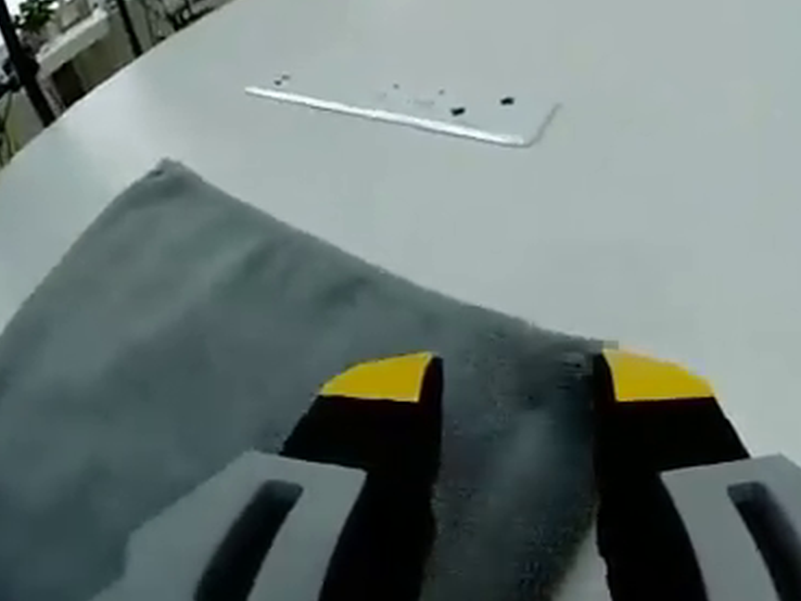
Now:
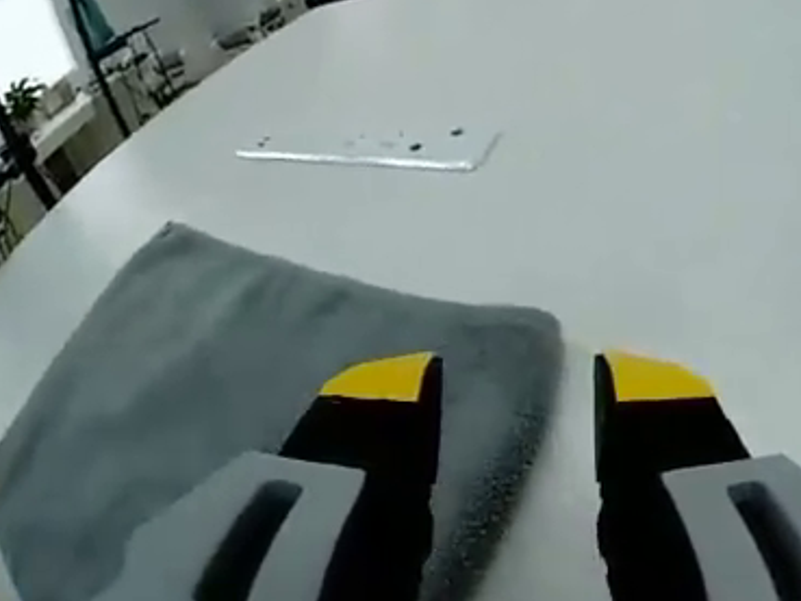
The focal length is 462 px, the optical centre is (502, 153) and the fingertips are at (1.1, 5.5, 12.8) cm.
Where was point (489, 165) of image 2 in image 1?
[542, 143]
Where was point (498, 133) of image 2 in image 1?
[556, 106]
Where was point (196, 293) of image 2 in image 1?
[190, 247]
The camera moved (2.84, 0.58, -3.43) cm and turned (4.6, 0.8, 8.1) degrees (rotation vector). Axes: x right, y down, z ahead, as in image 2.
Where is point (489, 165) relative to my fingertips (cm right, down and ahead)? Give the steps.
In image 1: (542, 143)
Lens distortion: small
Corrected for the turn = (542, 143) rotated by (-4.6, -0.8, -8.1) degrees = (536, 175)
Disparity in x = 536 - 489 = 47 px
Pixels from centre = 536 - 502 = 34 px
Depth = (focal length · move right - pixels from centre · move ahead) / disparity = (462 · 2.84 - 34 · (-3.43)) / 47 = (1312.08 - (-116.62)) / 47 = 1428.7 / 47 = 30.4 cm
Right of the camera = (x - centre x) · depth / focal length = (489 - 502) · 30.4 / 462 = -0.9 cm
Down from the camera = (y - centre y) · depth / focal length = (165 - 153) · 30.4 / 462 = 0.8 cm
Offset = (right, down, depth) - fingertips = (-0.9, 0.8, 30.4) - (1.1, 5.5, 12.8) = (-2.0, -4.7, 17.6) cm
If I closed now, would that point be between the fingertips? no
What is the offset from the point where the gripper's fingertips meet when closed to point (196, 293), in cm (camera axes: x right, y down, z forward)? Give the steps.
In image 1: (190, 247)
Lens distortion: too large to triangulate
Depth ≈ 25.9 cm
Right of the camera ≈ -21.3 cm
Down from the camera ≈ 9.8 cm
Offset = (right, down, depth) - fingertips = (-21.3, 9.8, 25.9) - (1.1, 5.5, 12.8) = (-22.4, 4.3, 13.1) cm
If I closed now, would that point be between the fingertips? no
